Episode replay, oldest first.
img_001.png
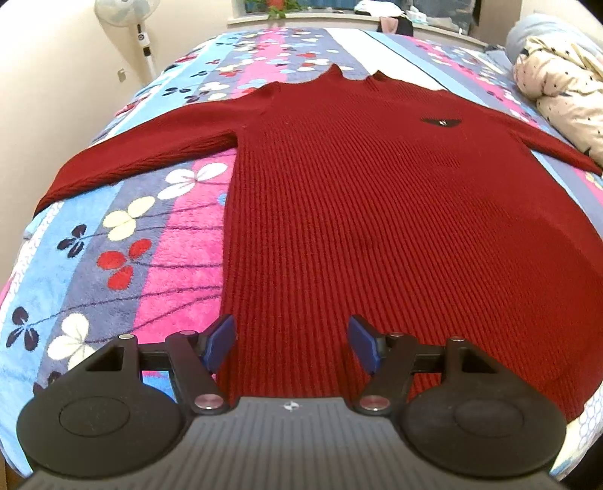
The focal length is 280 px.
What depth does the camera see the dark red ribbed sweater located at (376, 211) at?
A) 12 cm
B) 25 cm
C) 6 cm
B

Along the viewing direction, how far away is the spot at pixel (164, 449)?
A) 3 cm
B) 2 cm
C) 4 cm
C

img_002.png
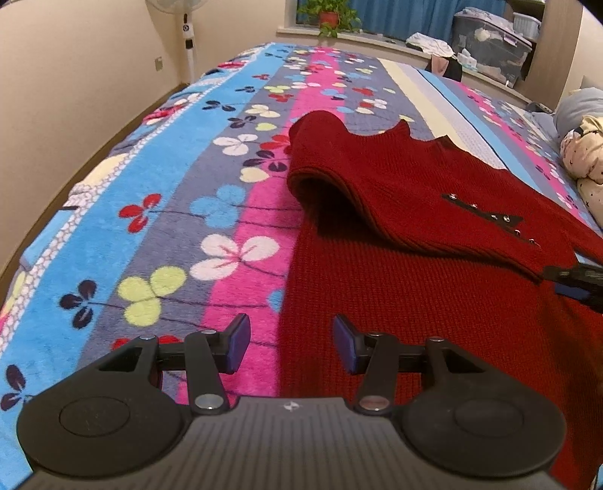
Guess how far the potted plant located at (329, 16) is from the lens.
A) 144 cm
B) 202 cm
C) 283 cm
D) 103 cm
A

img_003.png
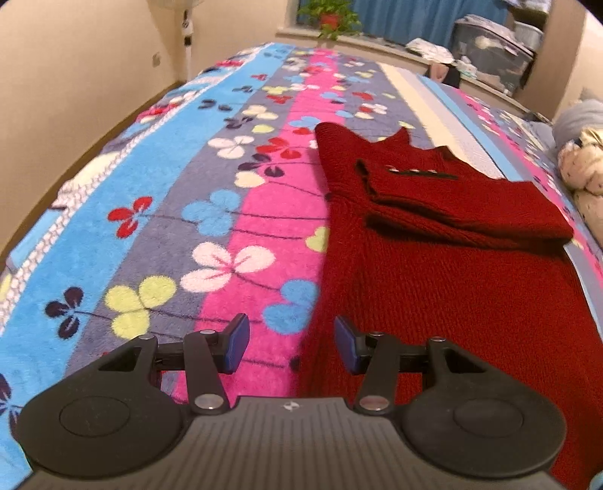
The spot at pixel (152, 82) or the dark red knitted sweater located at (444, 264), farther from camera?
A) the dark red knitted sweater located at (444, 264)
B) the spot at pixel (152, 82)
B

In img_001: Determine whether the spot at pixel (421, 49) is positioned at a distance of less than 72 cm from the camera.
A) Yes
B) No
B

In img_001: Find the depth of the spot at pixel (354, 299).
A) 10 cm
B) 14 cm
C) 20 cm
C

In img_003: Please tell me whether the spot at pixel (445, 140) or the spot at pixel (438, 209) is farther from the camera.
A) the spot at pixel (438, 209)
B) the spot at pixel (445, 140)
B

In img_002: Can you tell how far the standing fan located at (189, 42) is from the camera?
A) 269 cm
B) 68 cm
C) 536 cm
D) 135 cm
D

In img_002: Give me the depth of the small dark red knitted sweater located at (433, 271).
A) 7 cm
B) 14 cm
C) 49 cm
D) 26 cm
D

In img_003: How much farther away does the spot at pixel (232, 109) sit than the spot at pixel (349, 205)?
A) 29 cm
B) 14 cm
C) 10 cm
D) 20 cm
D

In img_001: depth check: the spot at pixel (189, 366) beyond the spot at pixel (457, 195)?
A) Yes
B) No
B

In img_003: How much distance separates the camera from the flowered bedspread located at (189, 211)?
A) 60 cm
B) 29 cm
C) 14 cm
B

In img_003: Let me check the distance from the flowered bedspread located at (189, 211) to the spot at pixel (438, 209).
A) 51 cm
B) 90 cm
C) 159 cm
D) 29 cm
D

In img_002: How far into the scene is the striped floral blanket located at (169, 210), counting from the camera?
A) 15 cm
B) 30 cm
B

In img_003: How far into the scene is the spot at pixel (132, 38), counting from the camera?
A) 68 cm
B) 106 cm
B

